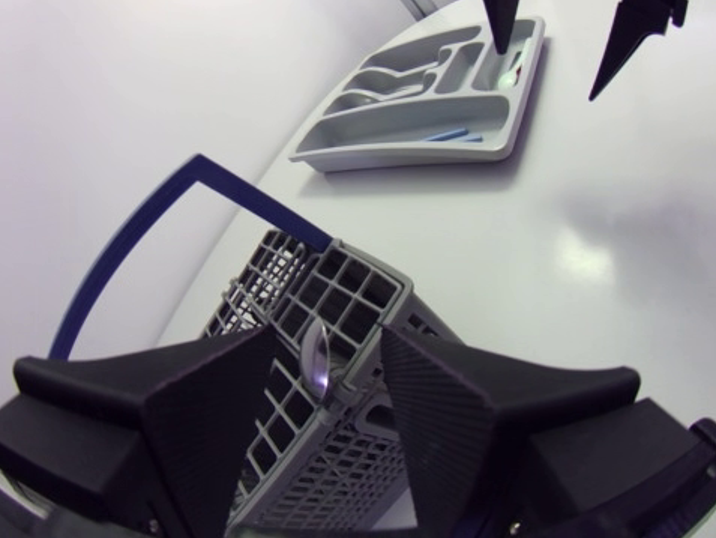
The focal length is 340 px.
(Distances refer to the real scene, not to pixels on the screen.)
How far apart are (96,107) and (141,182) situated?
0.651 ft

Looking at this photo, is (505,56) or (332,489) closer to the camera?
(332,489)

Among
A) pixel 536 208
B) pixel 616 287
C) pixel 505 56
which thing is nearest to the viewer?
pixel 616 287

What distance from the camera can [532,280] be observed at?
225 millimetres

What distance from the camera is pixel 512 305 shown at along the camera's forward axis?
0.742ft

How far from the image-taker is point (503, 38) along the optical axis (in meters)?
0.187

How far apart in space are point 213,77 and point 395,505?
81.7 centimetres

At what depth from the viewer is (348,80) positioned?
54.5 centimetres

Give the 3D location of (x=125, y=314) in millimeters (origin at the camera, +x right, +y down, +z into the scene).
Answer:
(-489, 107, 597)

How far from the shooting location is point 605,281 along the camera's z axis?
0.184m

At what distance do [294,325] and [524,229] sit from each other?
193 mm

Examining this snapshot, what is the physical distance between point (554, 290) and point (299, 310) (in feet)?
0.559

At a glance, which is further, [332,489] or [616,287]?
[616,287]

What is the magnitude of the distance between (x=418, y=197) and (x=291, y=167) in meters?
0.368

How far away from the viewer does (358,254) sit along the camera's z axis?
0.168m

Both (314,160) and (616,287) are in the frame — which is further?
(314,160)

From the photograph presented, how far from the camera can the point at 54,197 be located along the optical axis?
18.13 inches

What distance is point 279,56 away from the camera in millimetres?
719

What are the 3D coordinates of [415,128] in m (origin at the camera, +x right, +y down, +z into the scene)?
(0.077, -0.182, 0.415)

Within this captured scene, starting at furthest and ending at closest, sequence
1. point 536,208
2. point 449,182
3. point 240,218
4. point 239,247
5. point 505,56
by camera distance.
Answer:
point 240,218 > point 239,247 > point 505,56 > point 449,182 > point 536,208

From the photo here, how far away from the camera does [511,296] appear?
0.754 feet

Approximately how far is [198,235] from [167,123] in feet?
0.839

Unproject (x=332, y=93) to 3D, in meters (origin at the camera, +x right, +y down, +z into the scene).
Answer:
(-0.059, -0.432, 0.763)
